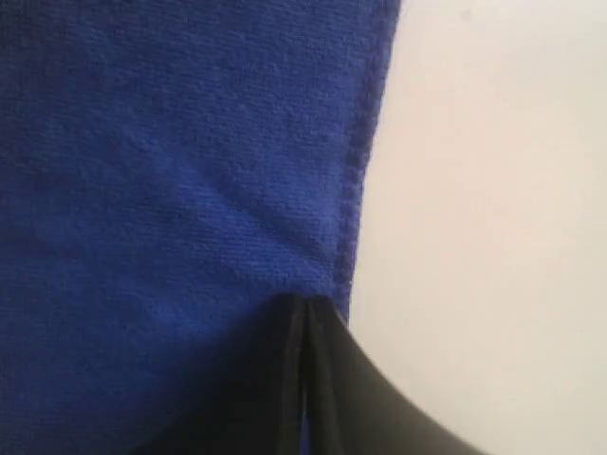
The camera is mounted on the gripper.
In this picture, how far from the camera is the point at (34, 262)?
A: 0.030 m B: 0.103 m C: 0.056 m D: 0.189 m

B

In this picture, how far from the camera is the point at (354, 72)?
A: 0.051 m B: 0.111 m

B

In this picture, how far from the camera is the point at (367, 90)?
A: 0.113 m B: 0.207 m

A

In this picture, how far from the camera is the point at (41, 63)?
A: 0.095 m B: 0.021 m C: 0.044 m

A

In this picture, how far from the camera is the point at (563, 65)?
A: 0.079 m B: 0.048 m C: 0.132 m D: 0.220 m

C

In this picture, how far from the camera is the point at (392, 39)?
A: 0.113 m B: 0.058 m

A

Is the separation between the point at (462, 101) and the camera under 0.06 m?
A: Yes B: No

B

